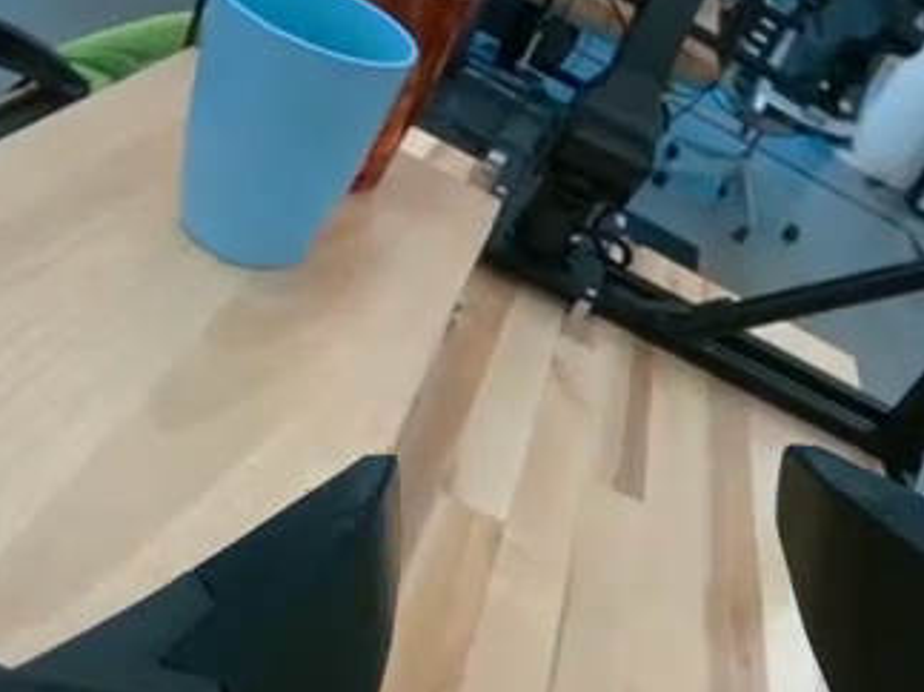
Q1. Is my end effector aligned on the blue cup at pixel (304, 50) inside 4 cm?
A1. No

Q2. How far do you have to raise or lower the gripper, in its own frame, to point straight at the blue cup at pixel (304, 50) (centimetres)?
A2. 3.7 cm up

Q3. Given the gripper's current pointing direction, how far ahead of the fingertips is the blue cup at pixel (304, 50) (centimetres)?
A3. 23.9 cm

